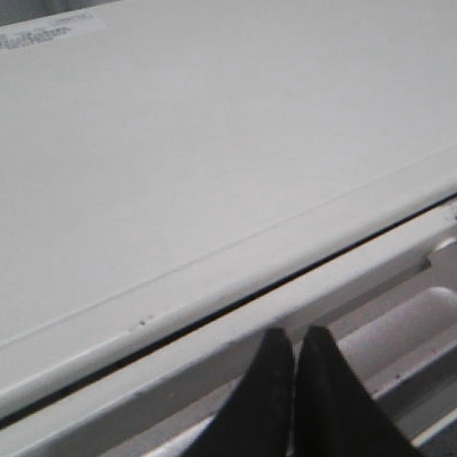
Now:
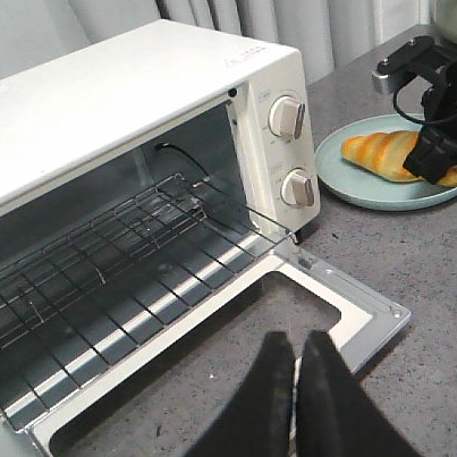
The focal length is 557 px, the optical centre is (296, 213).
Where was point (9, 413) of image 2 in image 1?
out of view
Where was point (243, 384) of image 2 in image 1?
on the gripper
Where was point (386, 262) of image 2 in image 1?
out of view
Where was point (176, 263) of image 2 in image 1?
hidden
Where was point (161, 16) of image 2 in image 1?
out of view
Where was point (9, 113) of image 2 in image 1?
[94, 90]
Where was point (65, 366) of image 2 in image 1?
out of view
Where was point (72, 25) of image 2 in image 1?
out of view
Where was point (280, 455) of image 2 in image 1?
on the gripper
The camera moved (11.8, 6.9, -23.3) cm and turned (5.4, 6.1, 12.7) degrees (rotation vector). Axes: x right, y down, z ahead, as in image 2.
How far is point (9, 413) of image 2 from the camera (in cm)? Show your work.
In image 1: out of view, so can't triangulate
Depth by eye ~ 40.2 cm
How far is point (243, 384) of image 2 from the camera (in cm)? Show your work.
In image 1: it moves with the camera, so can't triangulate
Depth by eye ~ 8.9 cm
